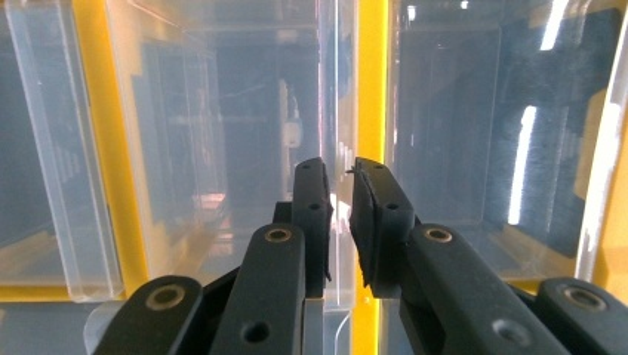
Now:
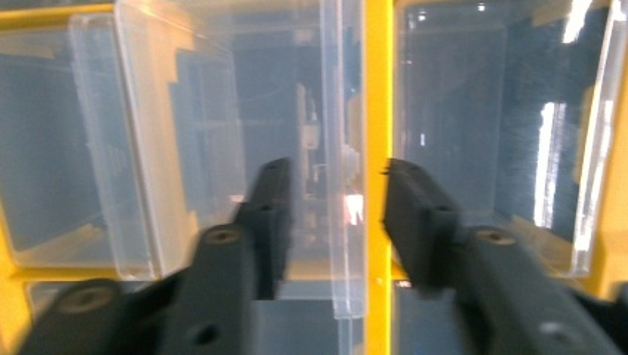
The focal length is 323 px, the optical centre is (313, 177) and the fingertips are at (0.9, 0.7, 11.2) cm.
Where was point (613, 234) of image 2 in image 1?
[614, 251]
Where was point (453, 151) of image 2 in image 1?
[443, 155]
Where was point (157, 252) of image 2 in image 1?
[118, 266]
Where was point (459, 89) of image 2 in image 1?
[449, 90]
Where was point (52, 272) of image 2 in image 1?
out of view
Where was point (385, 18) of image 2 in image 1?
[380, 11]
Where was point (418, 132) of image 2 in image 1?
[408, 133]
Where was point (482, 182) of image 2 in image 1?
[472, 189]
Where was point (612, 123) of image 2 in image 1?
[620, 132]
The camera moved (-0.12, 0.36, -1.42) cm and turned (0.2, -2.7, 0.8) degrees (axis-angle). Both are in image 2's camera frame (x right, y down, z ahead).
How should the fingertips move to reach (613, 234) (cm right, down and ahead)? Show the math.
Match in image 1: (614, 251)
Lens distortion: small
Without the rotation = (614, 251) rotated by (-0.2, 2.7, -0.8) degrees = (645, 251)
Shift in x = 645 - 613 = 32 px
Pixels from centre = 645 - 313 = 332 px
Depth = (focal length * move right - pixels from centre * move ahead) / shift = (323 * (-0.12) - 332 * (-1.42)) / 32 = (-38.76 - (-471.44)) / 32 = 432.68 / 32 = 13.5 cm
Right of the camera ≈ 12.7 cm
Down from the camera ≈ 2.4 cm
From the fingertips = (right, down, depth) - fingertips = (12.7, 2.4, 13.5) - (0.9, 0.7, 11.2) = (11.8, 1.7, 2.3) cm
If I closed now, would that point be between the fingertips? no
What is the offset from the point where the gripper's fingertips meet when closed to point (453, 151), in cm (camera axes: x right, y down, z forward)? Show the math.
Match in image 1: (443, 155)
Lens distortion: small
Without the rotation = (443, 155) rotated by (-0.2, 2.7, -0.8) degrees = (461, 154)
Shift in x = 461 - 453 = 8 px, too small to triangulate
Depth ≈ 20.4 cm
Right of the camera = (x - centre x) * depth / focal length = (453 - 313) * 20.4 / 323 = 8.8 cm
Down from the camera = (y - centre y) * depth / focal length = (151 - 177) * 20.4 / 323 = -1.6 cm
From the fingertips = (right, down, depth) - fingertips = (8.8, -1.6, 20.4) - (0.9, 0.7, 11.2) = (7.9, -2.3, 9.2) cm
If I closed now, would that point be between the fingertips? no
